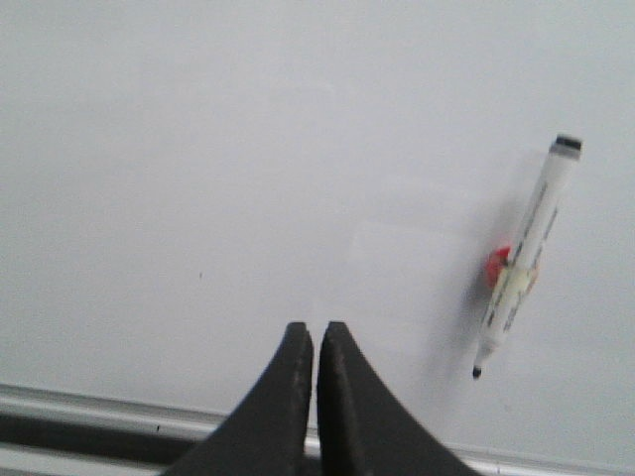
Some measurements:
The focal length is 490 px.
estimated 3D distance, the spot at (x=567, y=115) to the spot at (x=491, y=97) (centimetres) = 4.4
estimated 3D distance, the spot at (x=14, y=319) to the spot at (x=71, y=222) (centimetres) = 7.3
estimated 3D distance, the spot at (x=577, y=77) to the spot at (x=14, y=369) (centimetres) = 37.2
